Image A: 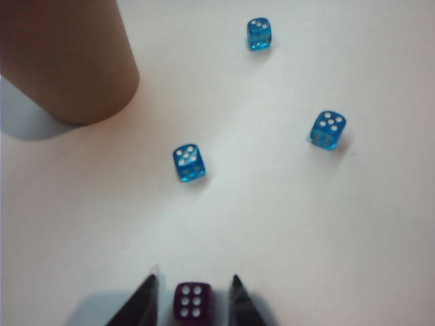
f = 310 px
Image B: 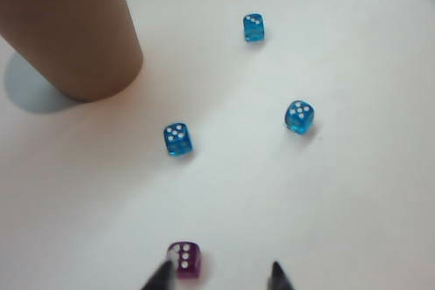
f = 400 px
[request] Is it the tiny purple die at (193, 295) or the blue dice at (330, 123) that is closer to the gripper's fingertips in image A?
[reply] tiny purple die
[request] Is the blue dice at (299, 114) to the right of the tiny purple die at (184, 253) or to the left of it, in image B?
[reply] right
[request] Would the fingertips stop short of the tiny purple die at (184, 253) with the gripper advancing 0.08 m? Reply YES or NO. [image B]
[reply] NO
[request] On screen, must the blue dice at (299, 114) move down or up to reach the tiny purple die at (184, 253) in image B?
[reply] down
